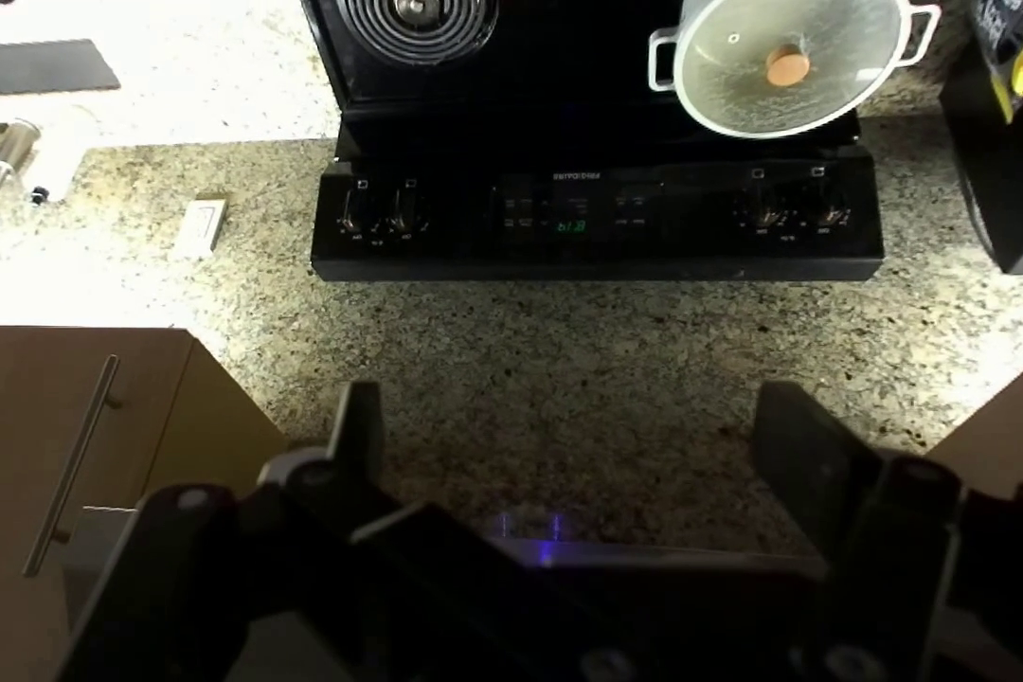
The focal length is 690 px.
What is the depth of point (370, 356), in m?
1.003
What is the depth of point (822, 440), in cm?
13.3
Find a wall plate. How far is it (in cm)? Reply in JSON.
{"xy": [201, 226], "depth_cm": 116.3}
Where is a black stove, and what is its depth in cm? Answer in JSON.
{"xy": [589, 226], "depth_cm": 94.5}
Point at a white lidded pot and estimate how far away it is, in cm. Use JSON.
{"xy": [779, 71], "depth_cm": 85.9}
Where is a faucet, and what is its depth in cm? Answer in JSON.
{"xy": [19, 143], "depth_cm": 124.8}
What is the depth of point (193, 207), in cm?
118.7
